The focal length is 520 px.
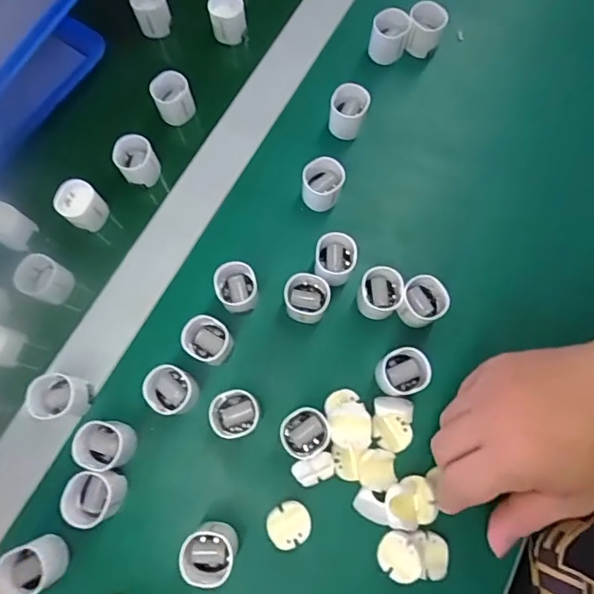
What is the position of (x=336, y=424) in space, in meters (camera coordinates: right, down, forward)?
(0.025, 0.081, 0.354)

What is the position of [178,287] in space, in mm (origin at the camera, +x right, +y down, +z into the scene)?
(-89, -8, 386)

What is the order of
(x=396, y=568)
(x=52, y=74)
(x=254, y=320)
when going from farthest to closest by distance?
1. (x=52, y=74)
2. (x=254, y=320)
3. (x=396, y=568)

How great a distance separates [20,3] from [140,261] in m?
0.28

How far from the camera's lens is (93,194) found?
0.39 metres

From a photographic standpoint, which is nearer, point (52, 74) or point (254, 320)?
point (254, 320)

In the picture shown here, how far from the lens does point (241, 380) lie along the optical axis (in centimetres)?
38.1

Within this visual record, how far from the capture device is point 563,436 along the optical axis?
0.29 m

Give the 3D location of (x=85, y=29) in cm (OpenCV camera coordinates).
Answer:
(-19.2, -24.1, 43.8)

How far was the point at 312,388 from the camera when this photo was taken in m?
0.38

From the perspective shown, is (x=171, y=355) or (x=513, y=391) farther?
(x=171, y=355)

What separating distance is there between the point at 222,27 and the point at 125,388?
312 mm

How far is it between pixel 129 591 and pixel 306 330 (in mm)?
201

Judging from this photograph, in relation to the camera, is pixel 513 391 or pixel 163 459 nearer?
pixel 513 391

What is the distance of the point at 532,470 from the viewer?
286 mm

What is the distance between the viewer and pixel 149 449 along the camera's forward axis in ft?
1.22

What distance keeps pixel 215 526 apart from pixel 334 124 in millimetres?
308

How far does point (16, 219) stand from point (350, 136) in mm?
275

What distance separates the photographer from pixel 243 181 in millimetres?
410

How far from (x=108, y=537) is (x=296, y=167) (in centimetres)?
29.7

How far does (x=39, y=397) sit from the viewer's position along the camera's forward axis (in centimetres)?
34.9

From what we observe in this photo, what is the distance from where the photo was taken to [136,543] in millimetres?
361

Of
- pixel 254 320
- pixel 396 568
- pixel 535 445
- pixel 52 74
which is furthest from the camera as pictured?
pixel 52 74
